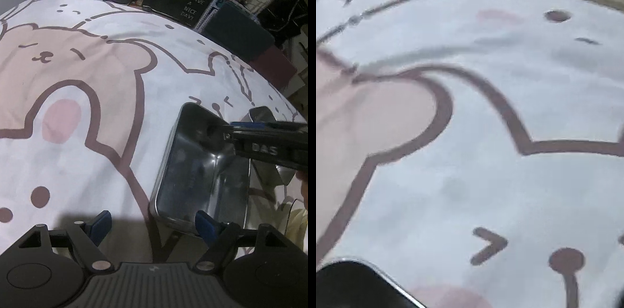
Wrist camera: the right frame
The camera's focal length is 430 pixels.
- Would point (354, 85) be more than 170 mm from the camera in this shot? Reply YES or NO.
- YES.
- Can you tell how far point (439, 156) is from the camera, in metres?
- Roughly 0.280 m from the viewpoint.
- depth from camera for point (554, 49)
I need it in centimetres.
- Point (554, 49) sits about 36.3 cm away.
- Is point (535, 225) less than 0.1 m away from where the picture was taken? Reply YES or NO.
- NO.
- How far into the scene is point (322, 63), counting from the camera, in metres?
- I'd say 0.360 m.
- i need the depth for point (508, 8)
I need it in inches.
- Looks like 16.2 in.
